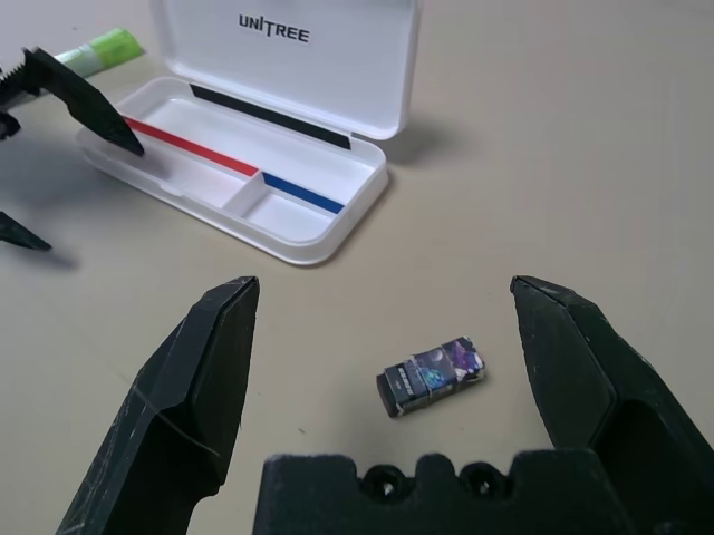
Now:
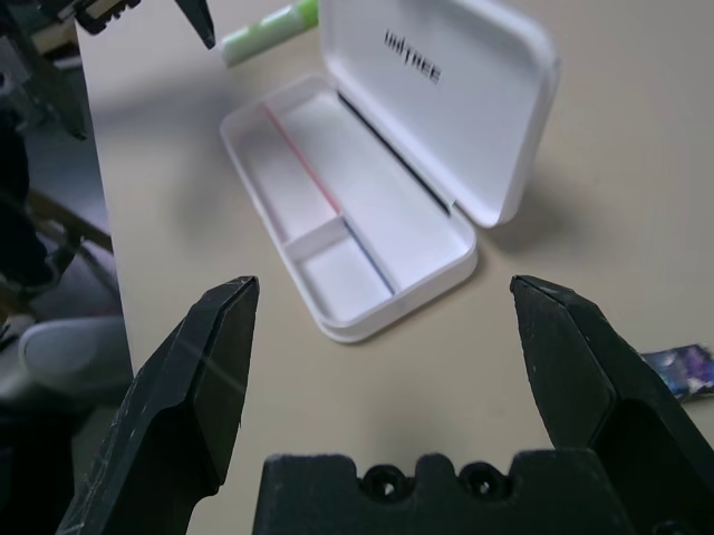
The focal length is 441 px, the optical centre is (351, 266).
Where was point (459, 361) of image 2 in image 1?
[287, 401]
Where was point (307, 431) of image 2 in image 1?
hidden
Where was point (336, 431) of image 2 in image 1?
hidden
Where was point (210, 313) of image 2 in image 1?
on the gripper
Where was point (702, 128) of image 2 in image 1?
[477, 159]
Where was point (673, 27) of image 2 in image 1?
[450, 75]
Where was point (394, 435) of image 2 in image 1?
[225, 492]
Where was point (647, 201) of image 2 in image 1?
[441, 224]
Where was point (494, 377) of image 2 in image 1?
[321, 410]
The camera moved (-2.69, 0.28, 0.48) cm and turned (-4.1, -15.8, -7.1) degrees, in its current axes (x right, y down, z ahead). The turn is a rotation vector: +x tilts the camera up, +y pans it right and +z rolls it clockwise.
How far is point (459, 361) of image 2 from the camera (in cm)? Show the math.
In image 1: (287, 401)
Lens distortion: small
Without the rotation = (287, 401) rotated by (4.1, 15.8, 7.1) degrees = (395, 365)
Parallax in x = 395 - 459 = -64 px
Pixels from centre = 395 - 351 = 44 px
Depth = (focal length * move right - pixels from centre * move ahead) / parallax = (441 * (-2.69) - 44 * 0.48) / (-64) = (-1186.29 - 21.12) / (-64) = -1207.41 / (-64) = 18.9 cm
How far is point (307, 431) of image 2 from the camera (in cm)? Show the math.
In image 1: hidden, so can't triangulate
Estimated depth ≈ 18.5 cm
